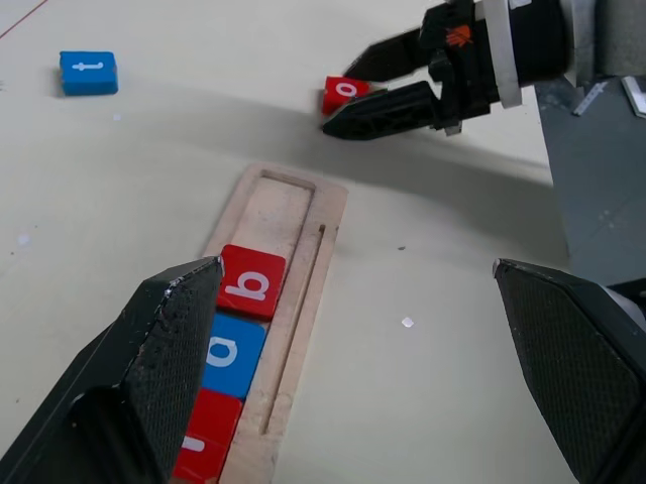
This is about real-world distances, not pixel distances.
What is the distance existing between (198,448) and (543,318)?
124 millimetres

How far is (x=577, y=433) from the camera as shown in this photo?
0.069 meters

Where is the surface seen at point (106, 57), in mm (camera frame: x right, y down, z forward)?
(-130, -112, 237)

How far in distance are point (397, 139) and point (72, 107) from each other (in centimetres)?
19.3

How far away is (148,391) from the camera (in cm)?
6.3

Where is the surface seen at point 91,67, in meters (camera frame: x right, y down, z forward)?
(-0.135, -0.103, 0.230)

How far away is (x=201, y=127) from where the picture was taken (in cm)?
23.2

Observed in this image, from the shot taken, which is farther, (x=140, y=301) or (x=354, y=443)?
(x=354, y=443)

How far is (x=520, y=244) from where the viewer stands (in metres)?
0.231

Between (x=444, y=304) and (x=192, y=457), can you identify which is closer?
(x=192, y=457)

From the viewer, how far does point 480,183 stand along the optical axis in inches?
9.88

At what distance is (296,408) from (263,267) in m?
0.063

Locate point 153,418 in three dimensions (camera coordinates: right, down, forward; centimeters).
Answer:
(-2.8, 2.9, 6.5)

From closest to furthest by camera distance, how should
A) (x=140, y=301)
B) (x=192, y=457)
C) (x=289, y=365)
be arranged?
(x=140, y=301) < (x=192, y=457) < (x=289, y=365)

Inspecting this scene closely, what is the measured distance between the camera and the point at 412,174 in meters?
0.243

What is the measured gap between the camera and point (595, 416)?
0.065 m

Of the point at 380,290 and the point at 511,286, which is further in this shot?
the point at 380,290

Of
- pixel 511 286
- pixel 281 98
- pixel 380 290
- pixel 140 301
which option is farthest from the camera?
pixel 281 98

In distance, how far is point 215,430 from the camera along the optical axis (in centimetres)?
14.7

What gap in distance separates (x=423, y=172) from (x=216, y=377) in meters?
0.167

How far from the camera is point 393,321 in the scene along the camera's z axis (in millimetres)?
190

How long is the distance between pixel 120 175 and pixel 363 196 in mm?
130

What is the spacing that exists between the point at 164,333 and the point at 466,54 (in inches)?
8.14
